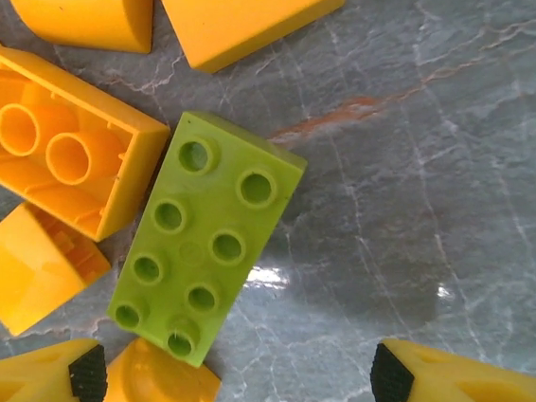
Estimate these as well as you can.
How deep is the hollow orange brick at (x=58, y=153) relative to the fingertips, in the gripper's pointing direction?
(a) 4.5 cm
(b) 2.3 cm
(b)
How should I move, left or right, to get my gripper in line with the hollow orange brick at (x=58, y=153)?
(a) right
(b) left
(b)
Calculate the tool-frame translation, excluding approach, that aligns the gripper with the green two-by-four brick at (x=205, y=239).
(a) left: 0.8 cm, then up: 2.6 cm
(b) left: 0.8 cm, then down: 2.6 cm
(a)
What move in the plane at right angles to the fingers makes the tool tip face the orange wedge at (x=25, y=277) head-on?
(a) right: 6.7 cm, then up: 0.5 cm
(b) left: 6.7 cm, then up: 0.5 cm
(b)
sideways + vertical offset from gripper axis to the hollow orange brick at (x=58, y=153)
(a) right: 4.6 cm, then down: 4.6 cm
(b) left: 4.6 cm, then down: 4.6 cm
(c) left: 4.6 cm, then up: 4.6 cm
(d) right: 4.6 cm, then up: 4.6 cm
(c)
